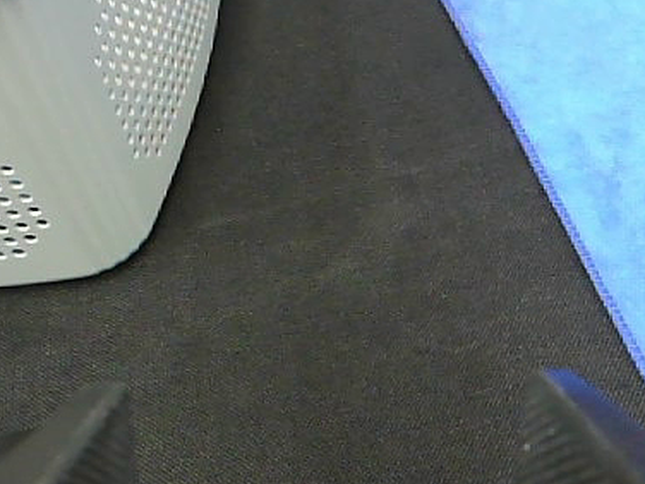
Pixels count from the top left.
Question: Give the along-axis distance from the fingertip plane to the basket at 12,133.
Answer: Close to 24.3 cm.

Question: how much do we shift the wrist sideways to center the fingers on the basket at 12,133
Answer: Maybe 12.3 cm to the left.

